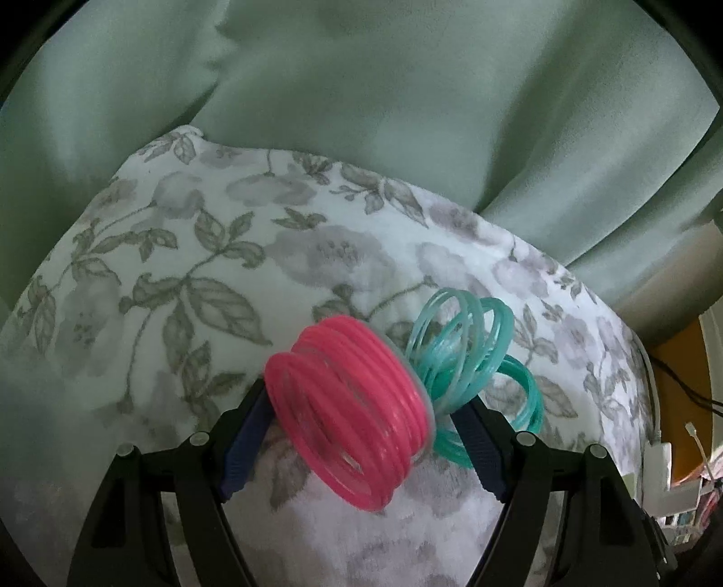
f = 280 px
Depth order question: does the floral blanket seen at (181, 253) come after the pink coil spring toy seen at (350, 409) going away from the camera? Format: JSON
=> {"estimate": true}
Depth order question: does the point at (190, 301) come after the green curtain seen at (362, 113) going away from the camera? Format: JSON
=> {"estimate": false}
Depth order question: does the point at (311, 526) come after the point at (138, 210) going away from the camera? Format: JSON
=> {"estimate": false}
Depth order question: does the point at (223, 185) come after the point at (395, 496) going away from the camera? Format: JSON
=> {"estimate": true}
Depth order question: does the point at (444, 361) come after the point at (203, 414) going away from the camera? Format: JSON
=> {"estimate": true}
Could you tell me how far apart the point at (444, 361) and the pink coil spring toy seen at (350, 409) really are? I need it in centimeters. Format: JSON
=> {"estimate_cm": 6.8}
